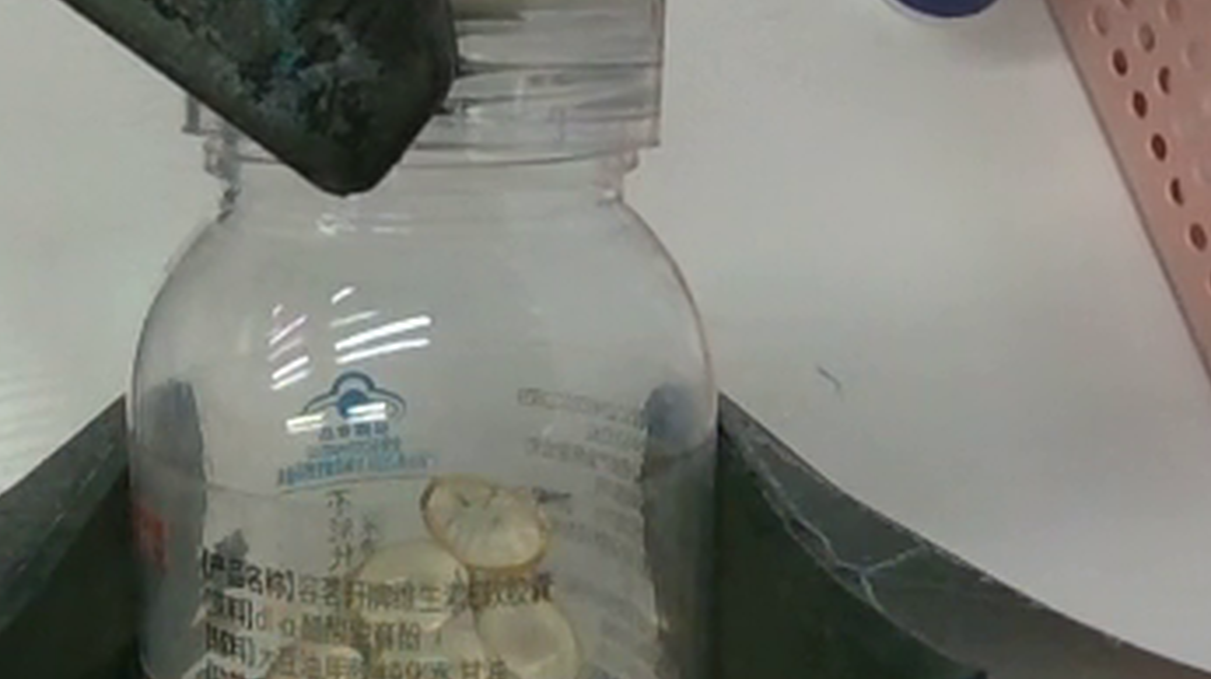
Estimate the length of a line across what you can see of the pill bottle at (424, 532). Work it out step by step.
True span ~ 4.7 cm
Edges: (138, 532), (712, 532)
Apparent span = 712 - 138 = 574 px
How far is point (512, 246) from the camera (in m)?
0.10
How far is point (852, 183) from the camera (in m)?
0.42
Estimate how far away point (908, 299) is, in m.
0.41
